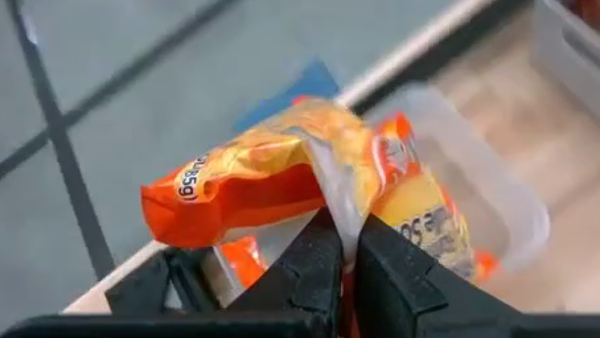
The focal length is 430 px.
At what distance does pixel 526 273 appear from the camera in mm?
295

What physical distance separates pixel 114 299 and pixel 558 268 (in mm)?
342

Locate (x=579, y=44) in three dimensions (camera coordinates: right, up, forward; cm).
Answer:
(18.2, 8.1, 27.1)

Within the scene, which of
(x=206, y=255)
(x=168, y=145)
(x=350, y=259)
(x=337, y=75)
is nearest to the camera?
(x=350, y=259)

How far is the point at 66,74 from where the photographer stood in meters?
1.784

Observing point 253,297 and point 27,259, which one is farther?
point 27,259

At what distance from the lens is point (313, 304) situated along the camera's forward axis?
6.1 centimetres

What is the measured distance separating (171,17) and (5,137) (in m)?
0.872

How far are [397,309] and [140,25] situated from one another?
188.2 centimetres

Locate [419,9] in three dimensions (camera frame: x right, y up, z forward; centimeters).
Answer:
(38.0, 50.6, 133.1)

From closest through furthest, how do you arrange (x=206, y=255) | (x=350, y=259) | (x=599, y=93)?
(x=350, y=259) < (x=599, y=93) < (x=206, y=255)

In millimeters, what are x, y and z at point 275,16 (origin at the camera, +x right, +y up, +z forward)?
(-87, 546, 1509)

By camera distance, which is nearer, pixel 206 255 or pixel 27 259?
pixel 206 255

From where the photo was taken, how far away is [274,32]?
1.488 meters

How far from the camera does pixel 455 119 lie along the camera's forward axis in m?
0.337

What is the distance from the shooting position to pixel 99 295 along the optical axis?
1.253ft

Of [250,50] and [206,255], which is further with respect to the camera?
[250,50]

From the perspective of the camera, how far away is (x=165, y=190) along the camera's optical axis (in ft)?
0.354

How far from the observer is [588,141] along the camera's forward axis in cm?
30.5

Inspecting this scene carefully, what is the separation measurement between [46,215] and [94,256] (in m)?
0.298

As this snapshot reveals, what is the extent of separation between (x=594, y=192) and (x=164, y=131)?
1.409 metres

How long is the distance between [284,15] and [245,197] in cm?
149.7

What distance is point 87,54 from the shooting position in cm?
177.6
